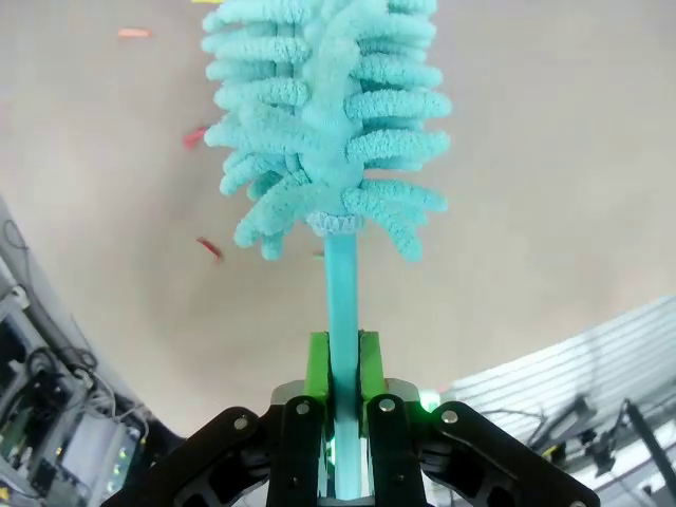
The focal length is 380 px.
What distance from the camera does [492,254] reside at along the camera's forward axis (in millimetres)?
276

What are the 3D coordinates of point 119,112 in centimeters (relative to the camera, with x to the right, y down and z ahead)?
(-14.5, -9.7, 21.0)

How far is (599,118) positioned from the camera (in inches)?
8.77

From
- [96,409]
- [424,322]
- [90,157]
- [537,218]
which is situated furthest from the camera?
[96,409]

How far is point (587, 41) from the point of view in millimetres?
195

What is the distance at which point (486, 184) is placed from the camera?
248 millimetres

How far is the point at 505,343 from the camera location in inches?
12.71

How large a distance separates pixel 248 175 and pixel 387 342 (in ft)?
0.778

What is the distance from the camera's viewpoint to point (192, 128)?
22.1 cm

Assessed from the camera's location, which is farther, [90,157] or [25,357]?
[25,357]

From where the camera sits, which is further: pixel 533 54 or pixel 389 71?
pixel 533 54

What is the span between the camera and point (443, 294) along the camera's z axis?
292 mm

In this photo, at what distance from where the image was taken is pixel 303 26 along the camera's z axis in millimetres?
87

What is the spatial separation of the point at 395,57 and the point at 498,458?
0.351ft

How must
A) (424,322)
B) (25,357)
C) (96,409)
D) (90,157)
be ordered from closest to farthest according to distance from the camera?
(90,157), (424,322), (25,357), (96,409)

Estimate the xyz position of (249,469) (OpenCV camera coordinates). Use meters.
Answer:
(-0.026, 0.060, 0.096)

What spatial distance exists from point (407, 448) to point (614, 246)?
0.300 meters

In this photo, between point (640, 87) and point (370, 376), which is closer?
point (370, 376)

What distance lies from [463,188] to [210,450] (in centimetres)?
22.2

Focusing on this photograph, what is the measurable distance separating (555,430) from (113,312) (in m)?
0.761

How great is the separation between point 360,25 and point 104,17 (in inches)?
8.18

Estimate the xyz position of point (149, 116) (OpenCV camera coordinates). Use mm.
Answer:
(-123, -92, 215)

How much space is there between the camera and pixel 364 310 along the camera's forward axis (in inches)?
11.64
